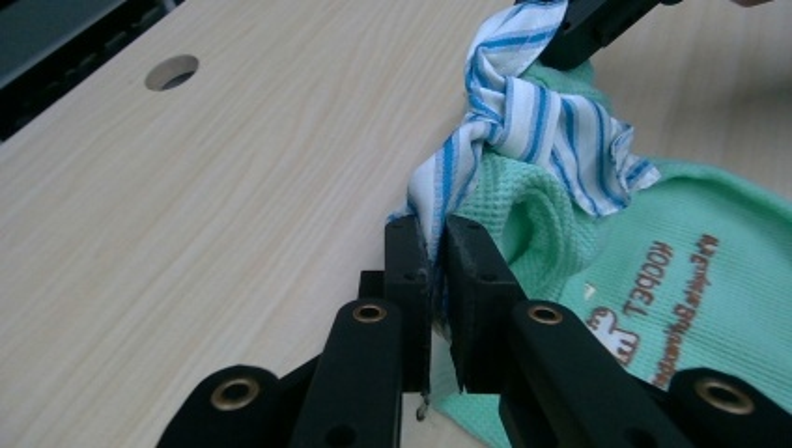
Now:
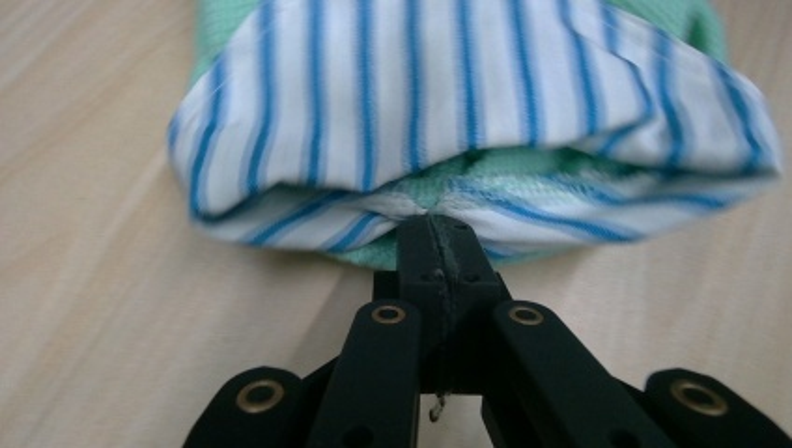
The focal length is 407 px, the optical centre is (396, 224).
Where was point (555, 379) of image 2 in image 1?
on the gripper
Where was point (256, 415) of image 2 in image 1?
on the gripper
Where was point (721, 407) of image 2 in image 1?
on the gripper
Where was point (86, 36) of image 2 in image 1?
[322, 260]
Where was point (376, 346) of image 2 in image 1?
on the gripper
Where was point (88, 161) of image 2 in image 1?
hidden
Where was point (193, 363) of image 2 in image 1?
out of view
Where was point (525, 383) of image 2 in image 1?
on the gripper
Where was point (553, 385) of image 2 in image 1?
on the gripper
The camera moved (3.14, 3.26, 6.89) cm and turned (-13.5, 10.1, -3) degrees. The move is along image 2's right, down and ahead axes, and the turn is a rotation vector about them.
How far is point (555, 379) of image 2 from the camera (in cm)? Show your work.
Match in image 1: it moves with the camera, so can't triangulate
Depth ≈ 5.5 cm
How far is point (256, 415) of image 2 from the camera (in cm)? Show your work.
Match in image 1: it moves with the camera, so can't triangulate
Depth ≈ 5.3 cm
